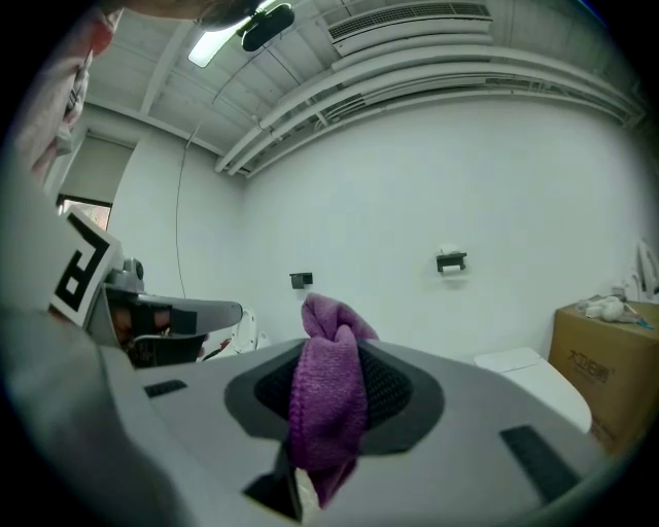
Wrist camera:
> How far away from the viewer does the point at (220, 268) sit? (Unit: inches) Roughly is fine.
~65 in.
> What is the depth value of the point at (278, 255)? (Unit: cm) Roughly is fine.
~155 cm.
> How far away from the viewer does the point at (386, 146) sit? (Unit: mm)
~1096 mm.
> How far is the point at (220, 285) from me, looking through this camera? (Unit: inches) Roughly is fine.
~64 in.
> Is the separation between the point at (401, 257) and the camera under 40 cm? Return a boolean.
False
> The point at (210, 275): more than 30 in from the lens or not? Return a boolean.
True
